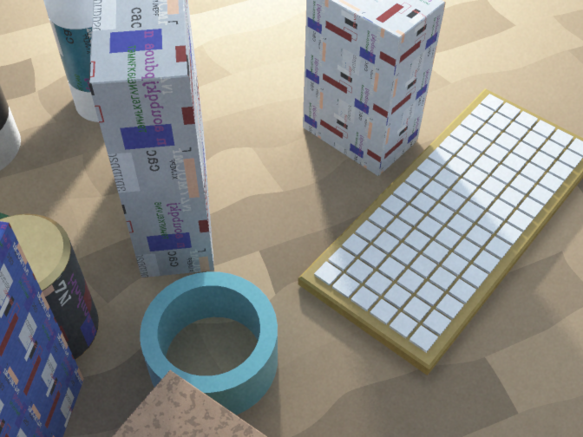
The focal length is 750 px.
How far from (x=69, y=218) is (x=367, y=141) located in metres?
0.279

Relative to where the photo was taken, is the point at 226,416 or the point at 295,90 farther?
the point at 295,90

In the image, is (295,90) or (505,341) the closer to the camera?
(505,341)

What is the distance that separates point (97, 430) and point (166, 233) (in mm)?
157

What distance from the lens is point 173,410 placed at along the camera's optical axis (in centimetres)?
47.4

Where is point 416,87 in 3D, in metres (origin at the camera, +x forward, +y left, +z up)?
(0.661, -0.110, 0.116)

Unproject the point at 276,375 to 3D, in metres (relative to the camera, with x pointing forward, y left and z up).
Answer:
(0.583, 0.012, -0.123)

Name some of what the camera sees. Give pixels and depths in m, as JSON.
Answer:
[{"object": "box", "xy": [369, 75], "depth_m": 0.630}, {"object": "keyboard", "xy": [450, 228], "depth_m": 0.654}]

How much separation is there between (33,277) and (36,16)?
1.607ft

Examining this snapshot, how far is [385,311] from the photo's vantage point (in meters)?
0.600

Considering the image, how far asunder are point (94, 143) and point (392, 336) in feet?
1.146

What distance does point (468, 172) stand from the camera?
69.1 centimetres

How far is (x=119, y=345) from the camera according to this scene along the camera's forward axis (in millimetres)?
598

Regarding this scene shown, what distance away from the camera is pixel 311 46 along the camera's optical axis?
0.660 m

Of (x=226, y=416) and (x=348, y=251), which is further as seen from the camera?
(x=348, y=251)

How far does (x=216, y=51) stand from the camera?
81.8 cm

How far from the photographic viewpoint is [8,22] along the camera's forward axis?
0.846 m

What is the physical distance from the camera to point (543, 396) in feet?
1.886
